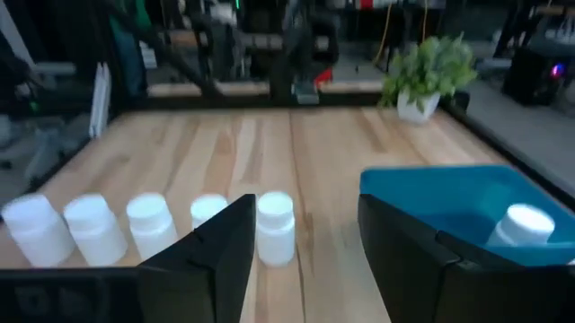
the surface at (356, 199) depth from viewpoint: 40.5 cm
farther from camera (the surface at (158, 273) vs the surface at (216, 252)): The surface at (216, 252)
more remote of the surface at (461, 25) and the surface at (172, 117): The surface at (461, 25)
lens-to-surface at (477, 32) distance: 400.8 cm
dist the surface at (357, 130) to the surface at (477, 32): 456.8 cm
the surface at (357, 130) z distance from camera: 58.7 cm
